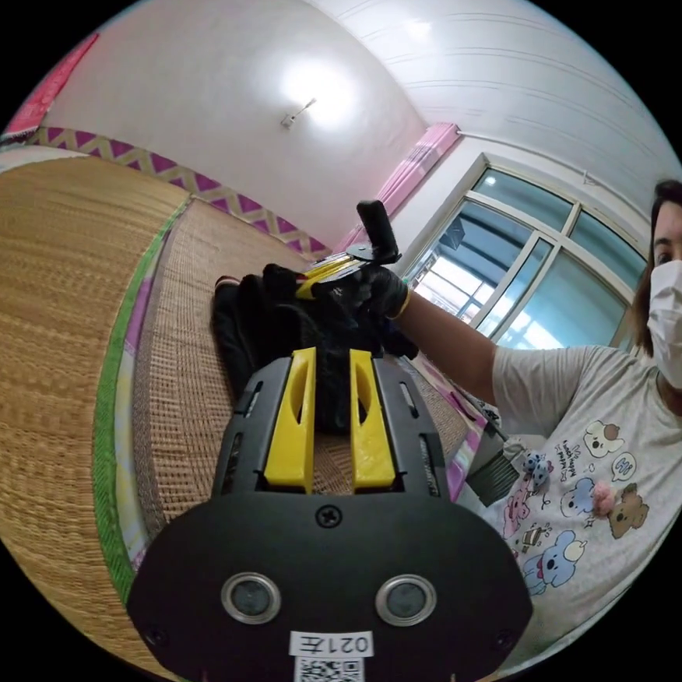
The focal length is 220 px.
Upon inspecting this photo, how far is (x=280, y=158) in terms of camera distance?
139.0 cm

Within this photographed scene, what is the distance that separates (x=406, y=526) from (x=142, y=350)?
0.884 ft

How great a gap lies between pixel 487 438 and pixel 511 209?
178.2 cm

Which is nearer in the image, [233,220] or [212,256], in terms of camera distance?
[212,256]

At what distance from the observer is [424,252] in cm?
183.9

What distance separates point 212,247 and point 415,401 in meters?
0.665

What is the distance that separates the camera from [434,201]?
65.80 inches

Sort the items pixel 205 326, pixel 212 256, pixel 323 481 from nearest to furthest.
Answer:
pixel 323 481 → pixel 205 326 → pixel 212 256

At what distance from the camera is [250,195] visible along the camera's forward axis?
1479 millimetres

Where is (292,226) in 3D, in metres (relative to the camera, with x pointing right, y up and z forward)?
(-0.452, 1.070, 1.865)

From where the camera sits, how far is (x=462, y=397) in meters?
1.090

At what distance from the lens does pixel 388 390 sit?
3.63 inches

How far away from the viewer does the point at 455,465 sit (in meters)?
0.429

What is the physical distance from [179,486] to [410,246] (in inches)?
80.24

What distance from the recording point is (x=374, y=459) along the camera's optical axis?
0.065 meters

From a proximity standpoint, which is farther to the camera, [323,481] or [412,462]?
[323,481]

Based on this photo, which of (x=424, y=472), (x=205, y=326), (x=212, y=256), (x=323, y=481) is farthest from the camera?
(x=212, y=256)

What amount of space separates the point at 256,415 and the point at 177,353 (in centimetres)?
20.8

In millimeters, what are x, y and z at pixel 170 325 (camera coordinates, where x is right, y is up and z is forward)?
(-224, 22, 234)

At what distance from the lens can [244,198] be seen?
146.9 centimetres

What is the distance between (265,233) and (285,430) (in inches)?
74.60

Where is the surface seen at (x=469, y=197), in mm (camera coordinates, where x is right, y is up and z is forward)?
(1198, 1348, 1587)

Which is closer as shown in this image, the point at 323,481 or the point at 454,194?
the point at 323,481
